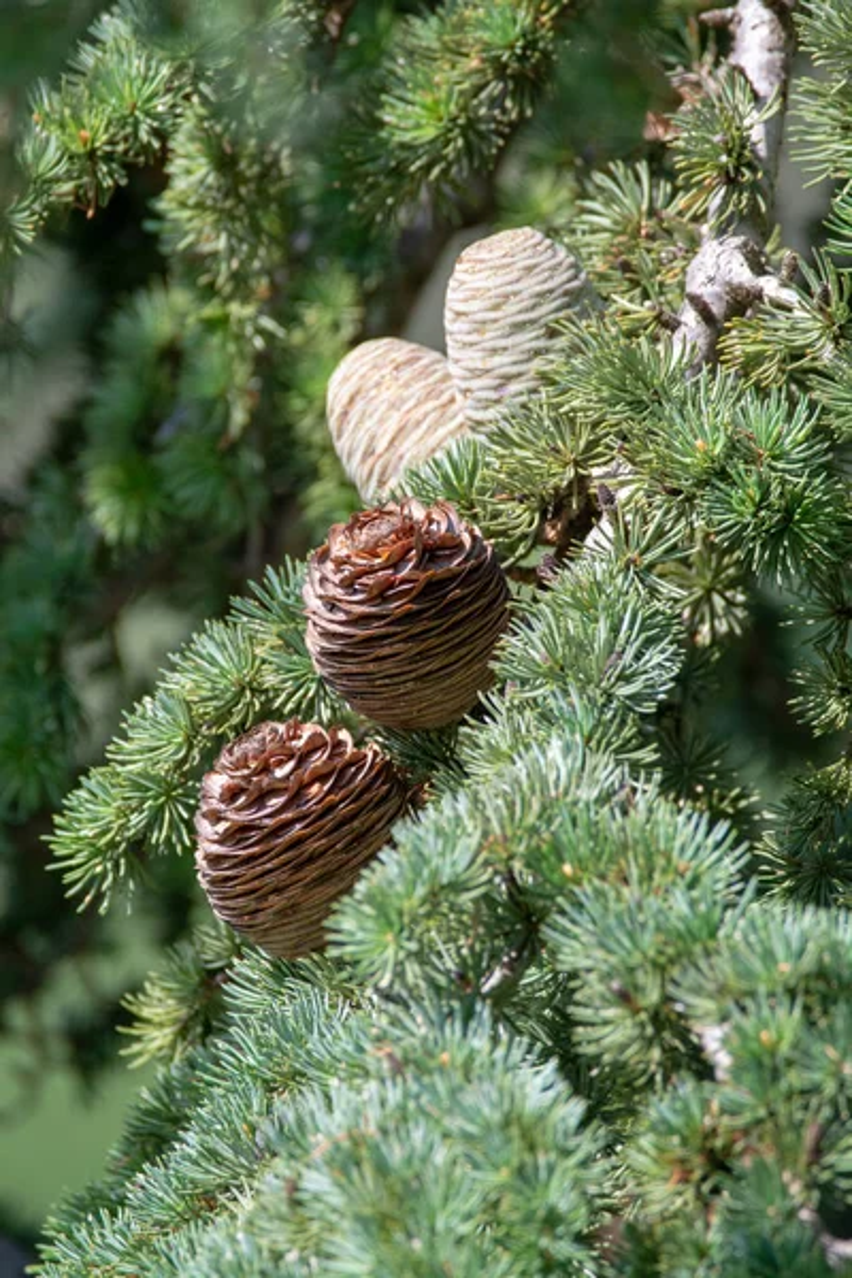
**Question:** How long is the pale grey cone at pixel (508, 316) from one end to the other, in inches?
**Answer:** 2.7

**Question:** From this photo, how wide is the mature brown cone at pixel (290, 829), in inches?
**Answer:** 2.2

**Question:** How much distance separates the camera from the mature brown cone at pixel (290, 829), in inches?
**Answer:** 26.2

